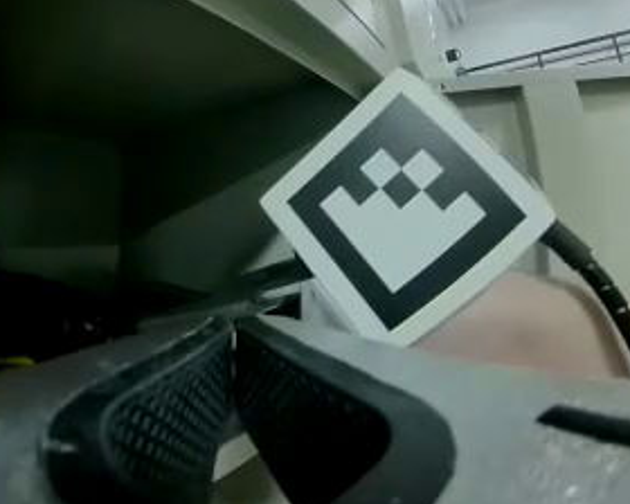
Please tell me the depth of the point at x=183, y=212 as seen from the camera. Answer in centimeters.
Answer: 37.7
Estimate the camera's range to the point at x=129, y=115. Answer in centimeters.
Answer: 32.1
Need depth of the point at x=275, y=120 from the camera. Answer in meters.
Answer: 0.301
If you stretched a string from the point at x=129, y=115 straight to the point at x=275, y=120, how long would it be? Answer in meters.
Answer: 0.176
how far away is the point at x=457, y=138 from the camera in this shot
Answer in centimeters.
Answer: 9.8
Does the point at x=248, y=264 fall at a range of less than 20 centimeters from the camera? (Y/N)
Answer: N
